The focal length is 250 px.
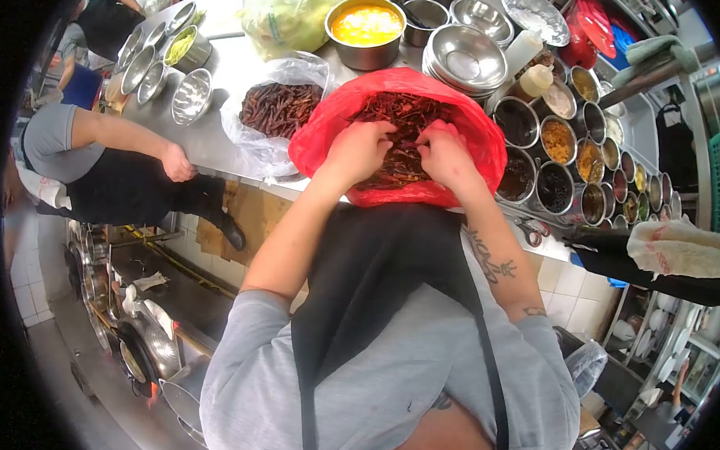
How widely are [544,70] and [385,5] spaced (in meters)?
0.378

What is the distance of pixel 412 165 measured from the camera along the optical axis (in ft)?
1.444

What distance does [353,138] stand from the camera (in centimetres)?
34.5

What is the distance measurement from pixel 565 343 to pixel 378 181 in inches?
57.31

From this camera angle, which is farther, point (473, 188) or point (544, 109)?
point (544, 109)

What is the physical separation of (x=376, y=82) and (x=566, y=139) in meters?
0.470

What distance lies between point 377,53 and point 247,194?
1204 mm

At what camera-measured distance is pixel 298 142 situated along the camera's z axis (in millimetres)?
344

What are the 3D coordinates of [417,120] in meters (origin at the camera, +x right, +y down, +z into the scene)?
(0.107, -0.199, 0.431)

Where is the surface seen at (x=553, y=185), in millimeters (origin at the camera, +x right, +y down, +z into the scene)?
(426, -87, 417)

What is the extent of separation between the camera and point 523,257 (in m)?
0.318

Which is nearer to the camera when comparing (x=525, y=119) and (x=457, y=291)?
(x=457, y=291)

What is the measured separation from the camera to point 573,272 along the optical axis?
1.210 metres

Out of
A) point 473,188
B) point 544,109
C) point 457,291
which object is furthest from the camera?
point 544,109

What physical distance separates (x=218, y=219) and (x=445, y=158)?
1.383m

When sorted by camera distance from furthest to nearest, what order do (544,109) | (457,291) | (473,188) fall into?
(544,109) → (473,188) → (457,291)

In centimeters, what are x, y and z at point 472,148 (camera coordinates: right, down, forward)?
(22.2, -15.2, 43.6)

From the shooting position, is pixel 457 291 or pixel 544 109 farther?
pixel 544 109

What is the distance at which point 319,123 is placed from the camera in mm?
327

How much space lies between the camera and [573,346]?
87.8 centimetres

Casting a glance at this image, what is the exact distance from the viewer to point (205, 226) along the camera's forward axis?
1.383 m

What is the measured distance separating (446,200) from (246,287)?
34.7cm

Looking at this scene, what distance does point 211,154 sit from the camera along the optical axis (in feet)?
1.868
